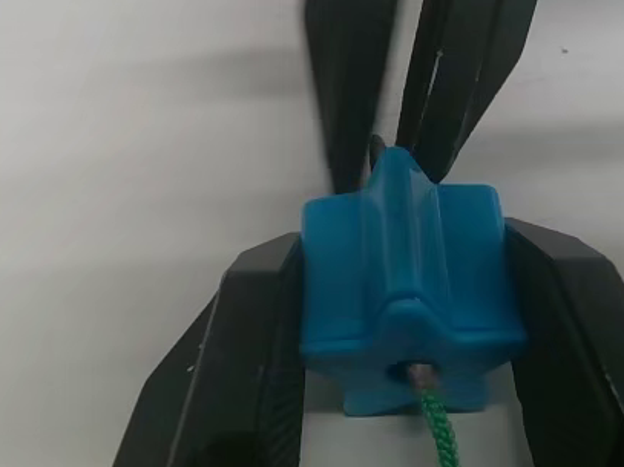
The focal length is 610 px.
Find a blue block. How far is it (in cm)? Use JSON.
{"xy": [410, 294], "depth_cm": 7.2}
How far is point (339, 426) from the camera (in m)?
0.094
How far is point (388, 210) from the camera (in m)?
0.081
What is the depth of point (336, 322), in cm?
7.9
